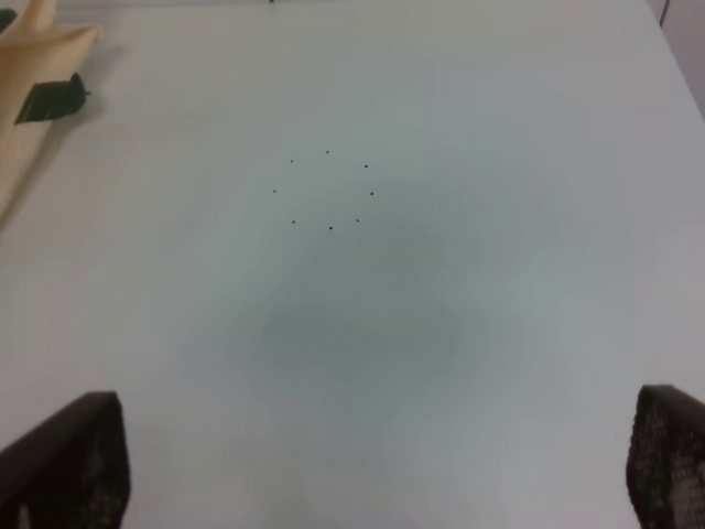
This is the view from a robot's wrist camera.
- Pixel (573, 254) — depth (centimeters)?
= 47.5
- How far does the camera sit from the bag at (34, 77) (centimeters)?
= 54.9
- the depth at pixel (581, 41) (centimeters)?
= 65.7
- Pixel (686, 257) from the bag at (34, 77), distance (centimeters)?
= 51.7
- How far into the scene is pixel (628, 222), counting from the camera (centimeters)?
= 49.5
